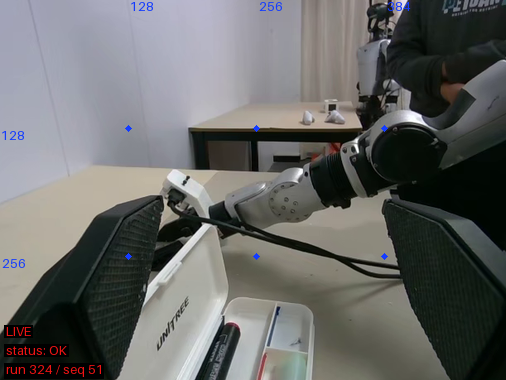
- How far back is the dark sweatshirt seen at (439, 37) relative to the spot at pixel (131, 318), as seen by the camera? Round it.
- Depth difference is 80 centimetres.
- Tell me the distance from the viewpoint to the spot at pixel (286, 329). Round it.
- 31 centimetres from the camera.
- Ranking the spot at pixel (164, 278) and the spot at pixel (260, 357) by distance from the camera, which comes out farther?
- The spot at pixel (260, 357) is the more distant one.
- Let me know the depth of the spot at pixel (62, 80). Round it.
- It's roughly 77 centimetres from the lens.
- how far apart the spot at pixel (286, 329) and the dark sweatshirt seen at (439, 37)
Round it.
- Approximately 92 centimetres.
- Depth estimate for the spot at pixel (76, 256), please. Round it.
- Around 6 centimetres.
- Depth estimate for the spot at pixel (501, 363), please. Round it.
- 6 centimetres from the camera.
